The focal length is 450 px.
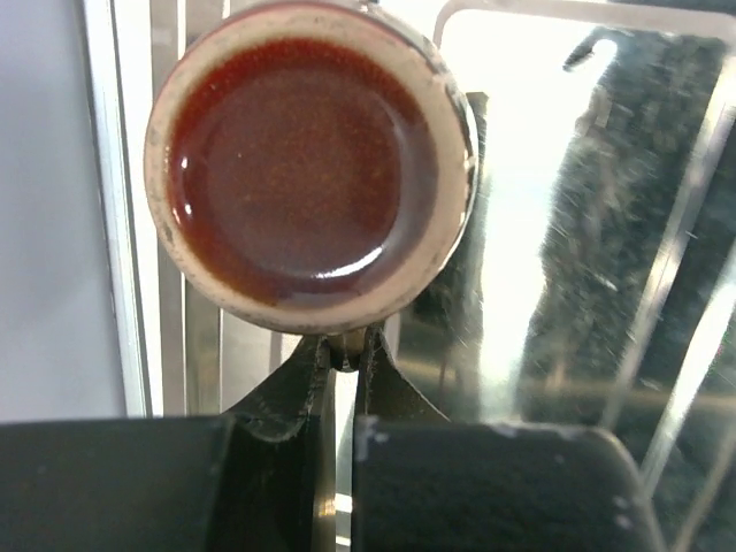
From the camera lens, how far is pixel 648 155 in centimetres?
13.7

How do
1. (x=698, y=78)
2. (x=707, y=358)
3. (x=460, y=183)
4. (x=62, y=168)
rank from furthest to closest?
(x=62, y=168) > (x=707, y=358) > (x=698, y=78) > (x=460, y=183)

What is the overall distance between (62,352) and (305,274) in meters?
0.174

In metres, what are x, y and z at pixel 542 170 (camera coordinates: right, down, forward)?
(0.056, -0.035, 0.143)

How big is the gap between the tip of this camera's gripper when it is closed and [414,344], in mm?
31

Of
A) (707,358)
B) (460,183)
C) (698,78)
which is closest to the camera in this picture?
(460,183)

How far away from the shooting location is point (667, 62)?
0.129 m

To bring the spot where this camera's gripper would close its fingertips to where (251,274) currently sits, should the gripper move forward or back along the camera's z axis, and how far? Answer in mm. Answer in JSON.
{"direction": "back", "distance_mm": 56}

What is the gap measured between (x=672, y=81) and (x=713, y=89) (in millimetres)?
12

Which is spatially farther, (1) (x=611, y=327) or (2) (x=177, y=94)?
(1) (x=611, y=327)

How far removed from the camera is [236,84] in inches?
3.21

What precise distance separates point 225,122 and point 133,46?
0.322ft

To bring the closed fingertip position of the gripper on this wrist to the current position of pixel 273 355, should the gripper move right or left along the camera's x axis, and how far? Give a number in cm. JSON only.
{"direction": "left", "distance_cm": 3.2}

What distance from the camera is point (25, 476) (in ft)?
0.103

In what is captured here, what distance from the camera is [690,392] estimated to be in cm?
15.9

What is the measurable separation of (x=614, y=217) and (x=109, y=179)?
0.618 feet

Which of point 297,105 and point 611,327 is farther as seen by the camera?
point 611,327

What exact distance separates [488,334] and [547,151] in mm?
65

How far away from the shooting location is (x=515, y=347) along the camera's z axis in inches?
6.45

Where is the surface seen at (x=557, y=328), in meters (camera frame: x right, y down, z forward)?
(0.068, 0.017, 0.159)

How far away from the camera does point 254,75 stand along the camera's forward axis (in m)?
0.080

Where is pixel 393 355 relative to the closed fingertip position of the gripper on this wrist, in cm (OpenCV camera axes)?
(1.6, 1.1, 2.2)

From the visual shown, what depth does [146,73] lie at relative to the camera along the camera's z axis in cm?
15.2

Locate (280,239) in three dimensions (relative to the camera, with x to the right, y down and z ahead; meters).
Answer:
(-0.017, -0.008, 0.092)

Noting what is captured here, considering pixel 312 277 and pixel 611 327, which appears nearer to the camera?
pixel 312 277

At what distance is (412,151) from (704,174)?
11.0 cm

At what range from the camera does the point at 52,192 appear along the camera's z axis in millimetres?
184
